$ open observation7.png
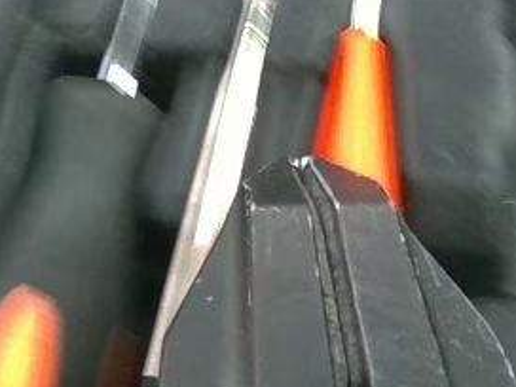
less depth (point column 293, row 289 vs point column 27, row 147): Point column 293, row 289.
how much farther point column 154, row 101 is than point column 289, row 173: 3.6 cm.
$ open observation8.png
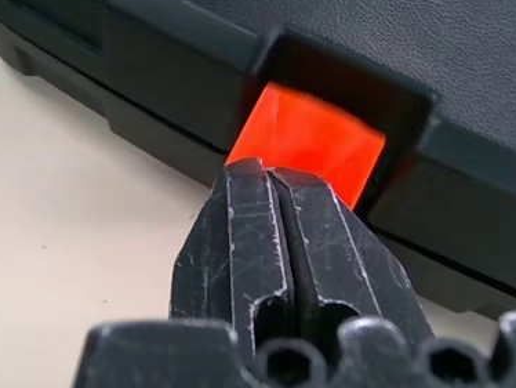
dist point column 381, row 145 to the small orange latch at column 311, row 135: 1.6 cm.
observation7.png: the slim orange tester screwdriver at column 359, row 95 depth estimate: 11.8 cm.
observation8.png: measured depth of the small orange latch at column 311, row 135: 11.2 cm.
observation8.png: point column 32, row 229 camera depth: 14.4 cm.
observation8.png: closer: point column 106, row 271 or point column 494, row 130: Point column 494, row 130.
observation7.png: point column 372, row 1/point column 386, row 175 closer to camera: Point column 386, row 175.
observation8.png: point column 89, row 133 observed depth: 16.3 cm.
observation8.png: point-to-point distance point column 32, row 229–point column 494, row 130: 11.6 cm.
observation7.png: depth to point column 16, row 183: 11.6 cm.
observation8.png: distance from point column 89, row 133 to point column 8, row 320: 6.0 cm.
